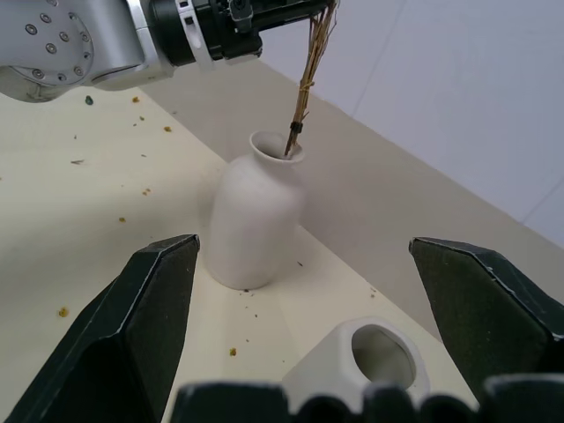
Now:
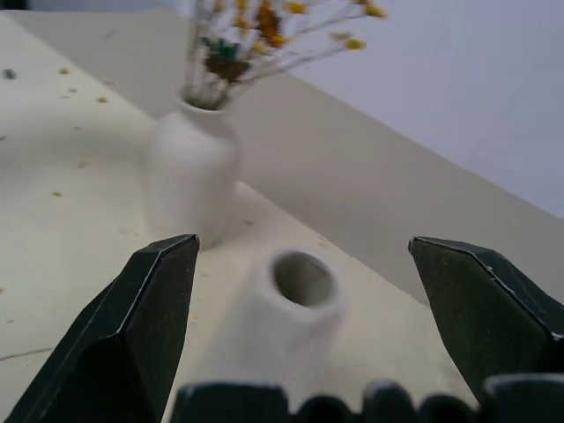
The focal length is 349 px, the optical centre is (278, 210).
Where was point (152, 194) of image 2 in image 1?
[213, 231]
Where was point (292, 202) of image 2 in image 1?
[343, 246]
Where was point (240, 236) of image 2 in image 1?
[290, 278]
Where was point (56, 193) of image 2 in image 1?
[121, 218]
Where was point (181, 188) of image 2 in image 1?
[244, 230]
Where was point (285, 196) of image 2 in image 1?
[337, 240]
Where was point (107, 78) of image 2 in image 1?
[173, 108]
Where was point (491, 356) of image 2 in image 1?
on the gripper
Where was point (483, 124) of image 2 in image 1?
[548, 181]
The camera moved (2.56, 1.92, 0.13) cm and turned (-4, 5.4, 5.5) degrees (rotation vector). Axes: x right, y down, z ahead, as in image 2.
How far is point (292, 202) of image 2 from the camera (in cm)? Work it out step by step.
Same point in image 1: (343, 246)
Lens distortion: small
With the camera's turn undone = (343, 246) rotated by (4, -5.4, -5.5) degrees = (311, 217)
Disparity in x = 311 − 292 = 19 px
Pixels from centre = 311 − 278 = 33 px
Depth = (focal length × move right − pixels from centre × move ahead) / disparity = (349 × 2.56 − 33 × 0.13) / 19 = (893.44 − 4.29) / 19 = 889.15 / 19 = 46.8 cm
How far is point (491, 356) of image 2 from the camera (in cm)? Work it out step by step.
Same point in image 1: it moves with the camera, so can't triangulate
Depth by eye ≈ 7.0 cm
